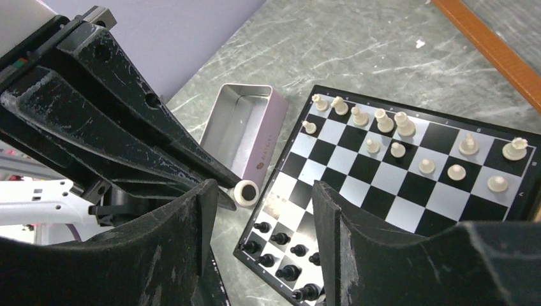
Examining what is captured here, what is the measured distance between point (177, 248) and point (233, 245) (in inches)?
14.28

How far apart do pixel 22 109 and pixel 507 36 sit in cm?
42.8

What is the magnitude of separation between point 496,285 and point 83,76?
6.40 inches

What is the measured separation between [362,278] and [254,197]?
0.113 m

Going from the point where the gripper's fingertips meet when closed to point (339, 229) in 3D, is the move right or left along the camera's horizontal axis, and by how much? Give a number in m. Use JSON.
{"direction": "right", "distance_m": 0.025}

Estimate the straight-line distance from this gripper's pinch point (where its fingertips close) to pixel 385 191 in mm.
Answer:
221

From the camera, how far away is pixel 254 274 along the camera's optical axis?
1.298 feet

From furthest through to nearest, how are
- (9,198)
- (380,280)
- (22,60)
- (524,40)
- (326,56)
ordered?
(326,56), (9,198), (524,40), (22,60), (380,280)

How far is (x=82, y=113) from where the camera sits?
0.127m

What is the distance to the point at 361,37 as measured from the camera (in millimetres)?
425

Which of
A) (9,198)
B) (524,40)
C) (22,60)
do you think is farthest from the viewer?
(9,198)

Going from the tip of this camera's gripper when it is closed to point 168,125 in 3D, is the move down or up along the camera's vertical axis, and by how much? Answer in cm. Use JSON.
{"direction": "up", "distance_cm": 3.4}

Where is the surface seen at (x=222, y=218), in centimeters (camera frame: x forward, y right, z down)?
(45.7, -8.8, 11.1)

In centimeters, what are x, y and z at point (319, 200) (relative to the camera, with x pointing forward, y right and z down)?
(12.0, 1.9, 2.1)

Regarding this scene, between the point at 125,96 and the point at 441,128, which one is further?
the point at 441,128

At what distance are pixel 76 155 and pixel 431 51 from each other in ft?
1.317

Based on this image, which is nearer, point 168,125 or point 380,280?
point 380,280

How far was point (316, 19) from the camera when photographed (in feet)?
1.588

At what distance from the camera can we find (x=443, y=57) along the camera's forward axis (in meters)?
0.351

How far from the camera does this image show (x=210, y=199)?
0.427 feet

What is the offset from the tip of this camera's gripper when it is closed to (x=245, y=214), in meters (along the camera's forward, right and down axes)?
(0.286, -0.042, 0.080)

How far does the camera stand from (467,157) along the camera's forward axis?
0.952ft

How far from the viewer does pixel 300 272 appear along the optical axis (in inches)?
13.60

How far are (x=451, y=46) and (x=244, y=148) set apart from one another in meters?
0.333

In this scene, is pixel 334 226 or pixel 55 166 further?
pixel 55 166

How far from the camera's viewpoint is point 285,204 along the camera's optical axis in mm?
387

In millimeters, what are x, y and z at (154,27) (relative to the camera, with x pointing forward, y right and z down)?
(537, -236, -242)
